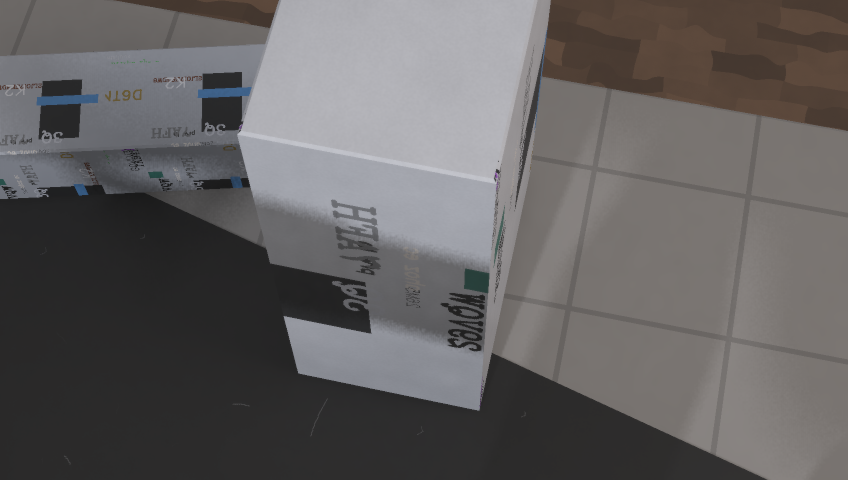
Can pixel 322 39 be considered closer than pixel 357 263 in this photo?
Yes

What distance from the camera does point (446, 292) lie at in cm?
41.7

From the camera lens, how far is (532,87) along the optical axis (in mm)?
434

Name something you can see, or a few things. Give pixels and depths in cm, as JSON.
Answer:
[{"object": "box", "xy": [394, 182], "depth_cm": 36.2}]

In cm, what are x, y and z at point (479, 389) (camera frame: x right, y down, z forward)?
(1.8, 4.9, 48.5)

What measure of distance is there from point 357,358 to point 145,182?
11.1 cm

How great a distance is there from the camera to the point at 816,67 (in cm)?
161.0

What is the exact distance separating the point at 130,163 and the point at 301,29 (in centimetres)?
17.1

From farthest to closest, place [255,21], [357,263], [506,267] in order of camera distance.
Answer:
[255,21] > [506,267] > [357,263]

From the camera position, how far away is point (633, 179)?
543 millimetres

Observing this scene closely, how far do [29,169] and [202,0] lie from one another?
1.164 m

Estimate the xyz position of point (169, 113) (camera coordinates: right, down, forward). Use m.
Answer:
(-0.089, -0.044, 0.516)

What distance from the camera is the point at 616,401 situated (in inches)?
19.95

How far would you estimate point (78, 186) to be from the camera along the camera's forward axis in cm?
53.5

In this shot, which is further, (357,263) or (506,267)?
(506,267)

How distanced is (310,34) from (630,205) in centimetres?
20.3

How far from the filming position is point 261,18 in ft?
5.392

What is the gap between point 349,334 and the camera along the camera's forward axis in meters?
0.465
